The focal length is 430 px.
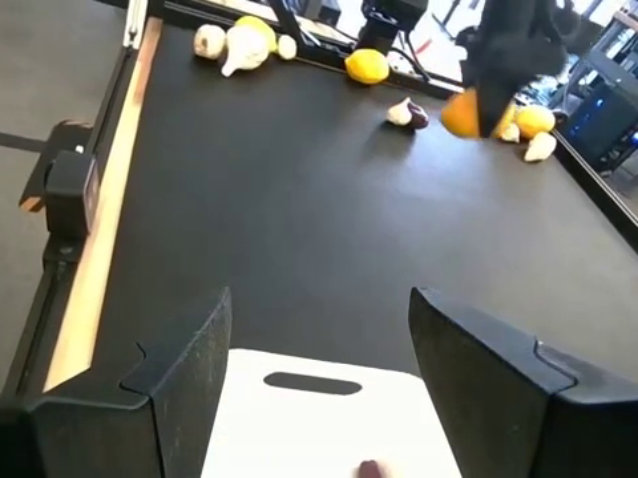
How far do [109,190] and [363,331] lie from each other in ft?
0.817

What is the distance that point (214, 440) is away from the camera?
0.837 ft

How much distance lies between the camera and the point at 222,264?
14.10 inches

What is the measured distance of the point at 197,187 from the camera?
1.333 feet

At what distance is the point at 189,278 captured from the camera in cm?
33.7

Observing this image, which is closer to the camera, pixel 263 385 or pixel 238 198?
pixel 263 385

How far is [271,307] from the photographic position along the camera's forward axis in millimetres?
349

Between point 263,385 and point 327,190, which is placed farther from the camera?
point 327,190

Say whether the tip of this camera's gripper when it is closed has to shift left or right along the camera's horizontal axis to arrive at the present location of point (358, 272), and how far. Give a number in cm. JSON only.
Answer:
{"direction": "right", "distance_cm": 3.3}

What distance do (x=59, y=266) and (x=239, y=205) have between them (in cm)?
16.8

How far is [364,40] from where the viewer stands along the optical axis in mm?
712

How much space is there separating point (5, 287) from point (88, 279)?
3.487 ft

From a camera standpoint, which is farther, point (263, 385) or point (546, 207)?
point (546, 207)

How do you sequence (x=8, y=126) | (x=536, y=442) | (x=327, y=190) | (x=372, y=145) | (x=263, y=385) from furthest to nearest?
(x=8, y=126), (x=372, y=145), (x=327, y=190), (x=263, y=385), (x=536, y=442)

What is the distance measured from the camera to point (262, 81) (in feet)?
1.963

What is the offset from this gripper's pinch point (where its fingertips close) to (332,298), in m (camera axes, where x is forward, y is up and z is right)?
(0.271, -0.033, 0.009)

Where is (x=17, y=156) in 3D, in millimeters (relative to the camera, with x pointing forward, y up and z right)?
(1412, 287, -1037)

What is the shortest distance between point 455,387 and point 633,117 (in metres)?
3.506

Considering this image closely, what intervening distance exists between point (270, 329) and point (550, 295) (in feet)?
1.119

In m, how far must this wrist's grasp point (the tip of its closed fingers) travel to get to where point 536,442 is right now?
0.055

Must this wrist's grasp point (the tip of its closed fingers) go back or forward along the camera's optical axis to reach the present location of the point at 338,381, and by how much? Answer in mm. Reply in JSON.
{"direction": "forward", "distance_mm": 206}

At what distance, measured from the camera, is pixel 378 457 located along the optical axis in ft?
0.940

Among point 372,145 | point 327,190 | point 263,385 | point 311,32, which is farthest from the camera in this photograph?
point 311,32

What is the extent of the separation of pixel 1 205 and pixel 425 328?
1.545 m

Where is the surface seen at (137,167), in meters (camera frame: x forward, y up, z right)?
(0.394, 0.067, -0.170)

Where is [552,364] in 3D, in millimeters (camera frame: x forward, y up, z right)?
(69, -19, 36)

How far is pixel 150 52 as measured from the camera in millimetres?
547
